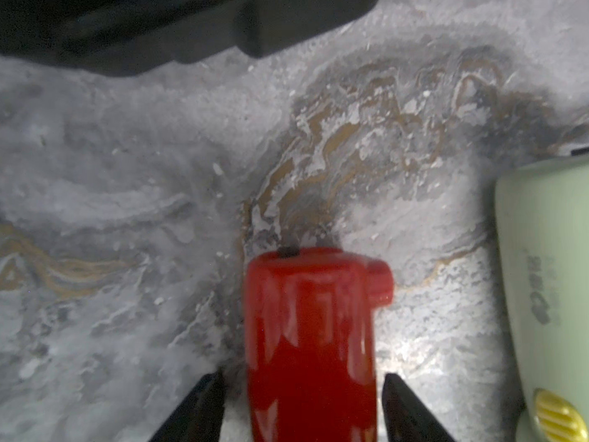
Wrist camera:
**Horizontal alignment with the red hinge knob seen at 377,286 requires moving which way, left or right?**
Right.

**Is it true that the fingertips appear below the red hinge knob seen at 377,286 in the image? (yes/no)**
Yes.

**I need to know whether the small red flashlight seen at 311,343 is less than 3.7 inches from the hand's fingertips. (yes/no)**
Yes.

